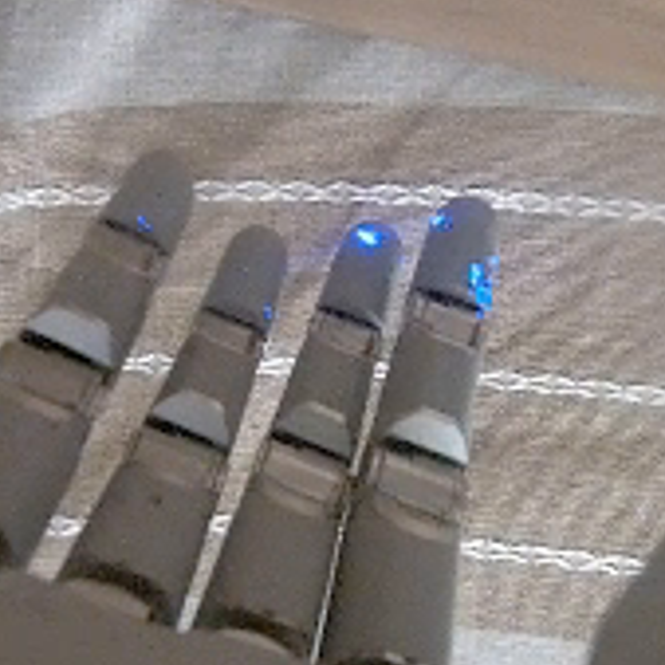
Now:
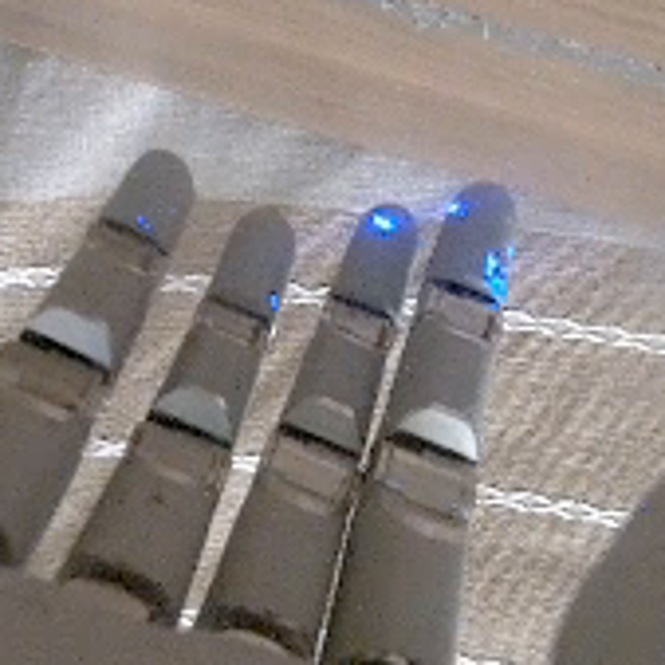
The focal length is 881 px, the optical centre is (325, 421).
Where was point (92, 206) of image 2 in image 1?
[95, 119]
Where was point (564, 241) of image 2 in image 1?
[576, 116]
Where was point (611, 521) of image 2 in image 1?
[635, 396]
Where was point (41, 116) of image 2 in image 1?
[37, 29]
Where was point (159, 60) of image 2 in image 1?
out of view
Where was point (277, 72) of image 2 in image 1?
out of view
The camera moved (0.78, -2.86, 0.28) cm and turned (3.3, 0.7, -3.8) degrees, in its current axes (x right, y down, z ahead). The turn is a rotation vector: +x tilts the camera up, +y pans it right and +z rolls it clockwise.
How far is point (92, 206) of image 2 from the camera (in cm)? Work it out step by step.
In image 1: (95, 119)
Lens distortion: small, but non-square pixels can throw off triangulation
Depth by eye ≈ 58.2 cm
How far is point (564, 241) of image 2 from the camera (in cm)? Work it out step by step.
In image 1: (576, 116)
Lens distortion: small, but non-square pixels can throw off triangulation
Depth by eye ≈ 54.9 cm
